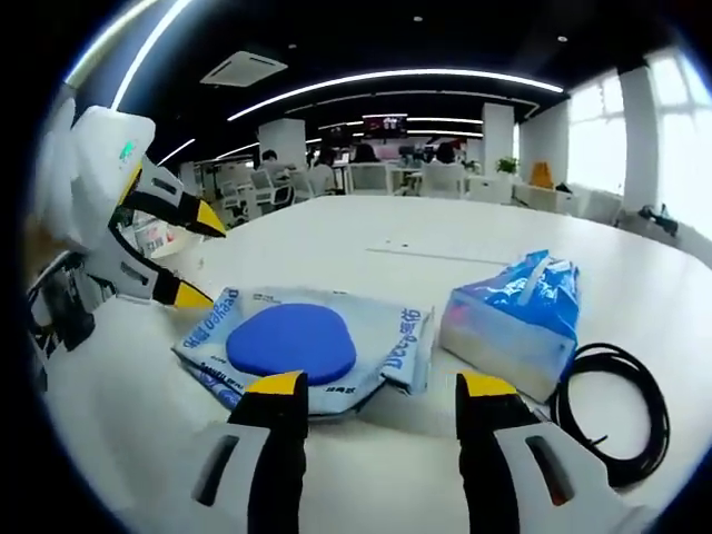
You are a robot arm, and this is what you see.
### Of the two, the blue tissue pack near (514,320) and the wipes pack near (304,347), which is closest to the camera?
Should be the blue tissue pack.

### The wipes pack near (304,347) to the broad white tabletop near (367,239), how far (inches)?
approx 11.6in

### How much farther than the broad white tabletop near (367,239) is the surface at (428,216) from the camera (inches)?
6.3in, approximately.

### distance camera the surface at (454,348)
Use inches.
Looks like 6.4in.

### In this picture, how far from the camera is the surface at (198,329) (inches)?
The camera is 6.5in from the surface at (198,329).

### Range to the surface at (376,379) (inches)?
Roughly 4.7in.

